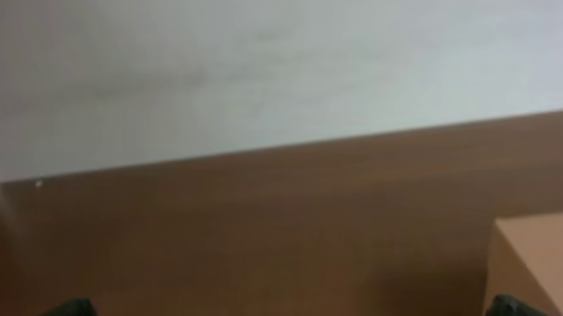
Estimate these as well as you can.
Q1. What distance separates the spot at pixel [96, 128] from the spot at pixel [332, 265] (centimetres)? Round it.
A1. 47 cm.

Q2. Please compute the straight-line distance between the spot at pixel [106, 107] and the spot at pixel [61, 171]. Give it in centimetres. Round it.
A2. 16 cm.

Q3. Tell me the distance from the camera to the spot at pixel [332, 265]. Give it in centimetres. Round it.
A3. 37 cm.

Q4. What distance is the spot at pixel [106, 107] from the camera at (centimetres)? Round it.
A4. 63 cm.

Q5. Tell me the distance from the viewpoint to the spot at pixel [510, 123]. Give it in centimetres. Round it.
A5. 57 cm.

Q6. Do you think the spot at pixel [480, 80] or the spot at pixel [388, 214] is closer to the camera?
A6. The spot at pixel [388, 214].

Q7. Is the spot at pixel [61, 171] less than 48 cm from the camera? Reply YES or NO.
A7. NO.

